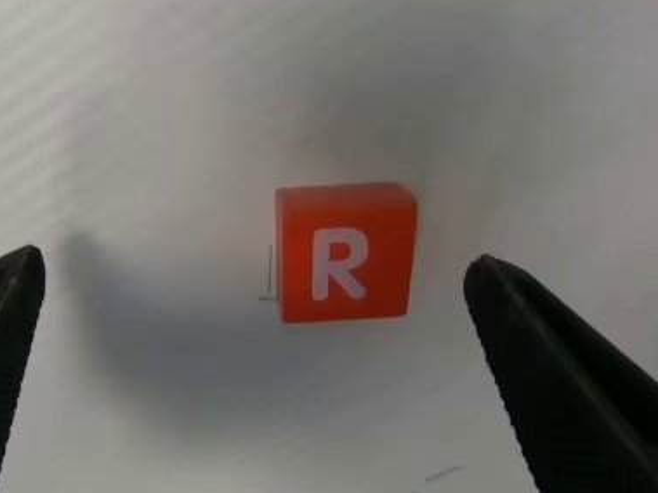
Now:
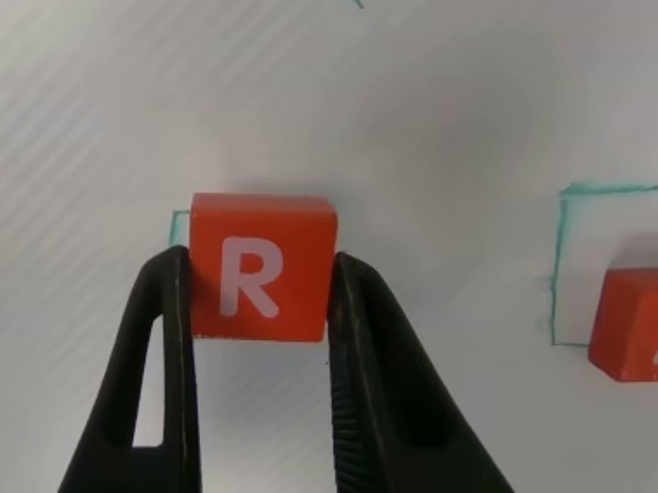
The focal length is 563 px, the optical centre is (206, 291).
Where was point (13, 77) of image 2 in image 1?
out of view
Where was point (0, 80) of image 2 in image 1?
out of view
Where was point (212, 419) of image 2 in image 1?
out of view
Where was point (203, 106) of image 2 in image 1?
out of view
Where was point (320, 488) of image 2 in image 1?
out of view
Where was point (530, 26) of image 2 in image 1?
out of view
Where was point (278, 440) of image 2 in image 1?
out of view
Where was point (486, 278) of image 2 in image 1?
out of view
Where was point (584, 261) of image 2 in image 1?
out of view
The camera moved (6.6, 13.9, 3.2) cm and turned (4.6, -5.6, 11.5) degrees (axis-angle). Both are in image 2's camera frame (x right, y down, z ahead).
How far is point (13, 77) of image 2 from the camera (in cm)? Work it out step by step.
In image 1: out of view, so can't triangulate
Estimated depth ≈ 14.1 cm
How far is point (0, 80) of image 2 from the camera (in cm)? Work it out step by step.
In image 1: out of view, so can't triangulate
Estimated depth ≈ 14.1 cm
